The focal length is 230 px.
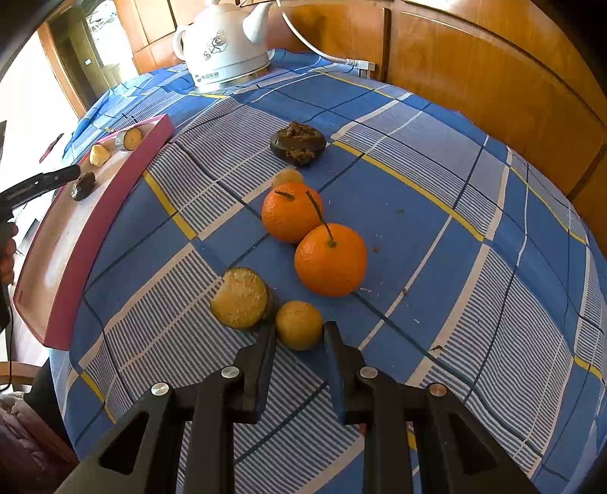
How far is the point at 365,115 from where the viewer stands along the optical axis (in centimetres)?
22.5

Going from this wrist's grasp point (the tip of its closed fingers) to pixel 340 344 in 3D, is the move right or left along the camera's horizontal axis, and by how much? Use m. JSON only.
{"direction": "right", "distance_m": 0.018}

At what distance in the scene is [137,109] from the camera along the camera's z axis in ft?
1.092

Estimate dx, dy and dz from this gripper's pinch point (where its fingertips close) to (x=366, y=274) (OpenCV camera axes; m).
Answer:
(0.043, -0.031, 0.017)

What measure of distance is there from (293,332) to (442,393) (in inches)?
2.93

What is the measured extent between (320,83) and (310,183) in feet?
0.739

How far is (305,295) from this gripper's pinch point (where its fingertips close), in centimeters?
2.3

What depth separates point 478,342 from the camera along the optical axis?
0.116 m

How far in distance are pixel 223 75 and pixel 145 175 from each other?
250 millimetres

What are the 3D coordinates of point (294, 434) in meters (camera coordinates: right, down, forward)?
(-0.003, 0.094, 0.106)

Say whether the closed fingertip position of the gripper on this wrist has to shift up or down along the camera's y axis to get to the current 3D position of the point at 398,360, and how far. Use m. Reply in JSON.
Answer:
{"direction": "down", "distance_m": 0.020}

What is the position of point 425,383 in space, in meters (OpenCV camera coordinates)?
(0.076, 0.071, 0.112)

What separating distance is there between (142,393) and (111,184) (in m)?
0.194

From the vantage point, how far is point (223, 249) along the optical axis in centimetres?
16.0

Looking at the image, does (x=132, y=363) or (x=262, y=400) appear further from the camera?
(x=132, y=363)

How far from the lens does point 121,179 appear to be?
0.180 meters

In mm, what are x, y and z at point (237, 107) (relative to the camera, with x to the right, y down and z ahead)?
(-79, -204, 244)

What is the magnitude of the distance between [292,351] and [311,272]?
0.047 metres

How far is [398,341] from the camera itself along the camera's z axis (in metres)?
0.126

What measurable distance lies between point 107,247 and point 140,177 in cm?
10.1

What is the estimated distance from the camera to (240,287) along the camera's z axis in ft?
0.386

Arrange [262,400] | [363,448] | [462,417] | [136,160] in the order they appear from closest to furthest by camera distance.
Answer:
[462,417]
[262,400]
[363,448]
[136,160]

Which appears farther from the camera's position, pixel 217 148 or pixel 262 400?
pixel 217 148

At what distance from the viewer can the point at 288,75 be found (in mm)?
306

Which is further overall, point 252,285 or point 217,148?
point 217,148

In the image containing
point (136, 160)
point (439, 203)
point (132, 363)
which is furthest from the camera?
point (136, 160)

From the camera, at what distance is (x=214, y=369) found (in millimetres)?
124
